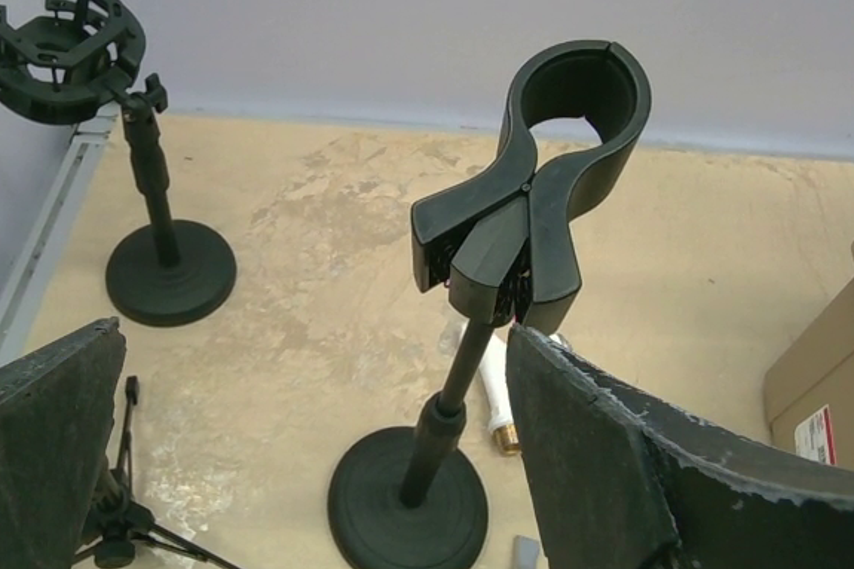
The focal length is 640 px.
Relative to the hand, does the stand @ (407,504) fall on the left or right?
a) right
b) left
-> a
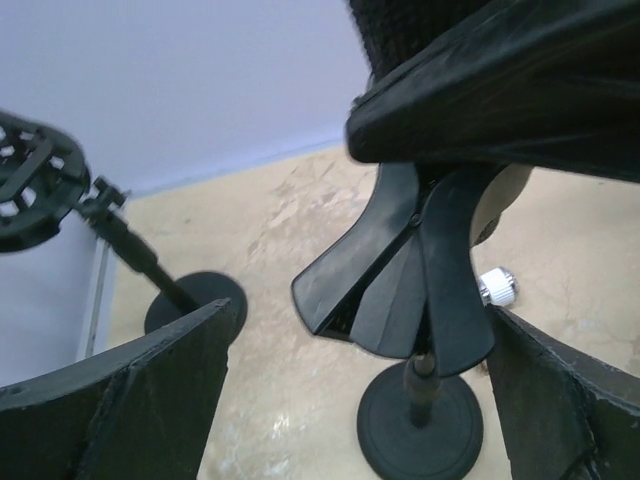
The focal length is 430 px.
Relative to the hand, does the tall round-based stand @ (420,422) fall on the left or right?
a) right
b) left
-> a
